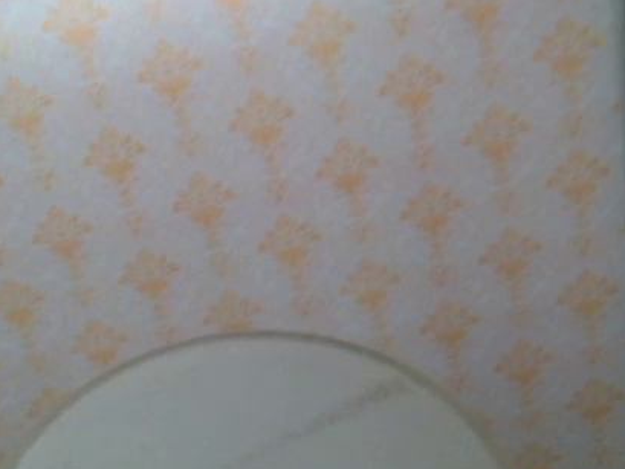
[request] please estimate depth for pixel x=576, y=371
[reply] 645mm
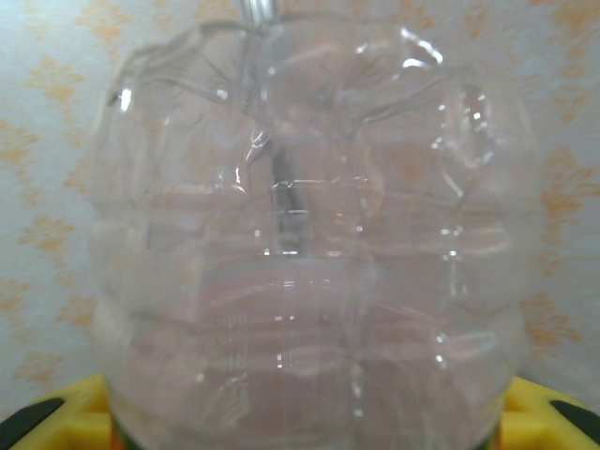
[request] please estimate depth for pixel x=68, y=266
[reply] 504mm
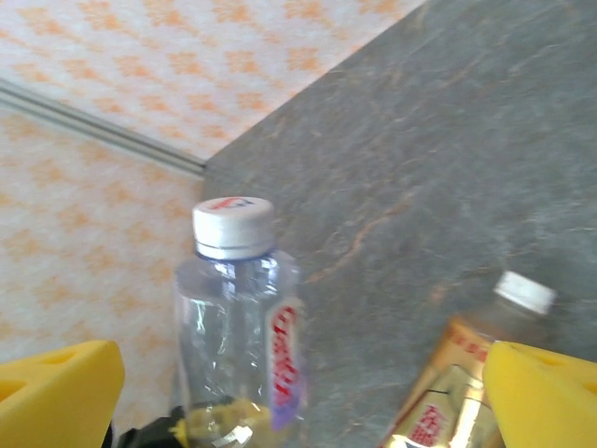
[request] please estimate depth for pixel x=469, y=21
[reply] 368mm
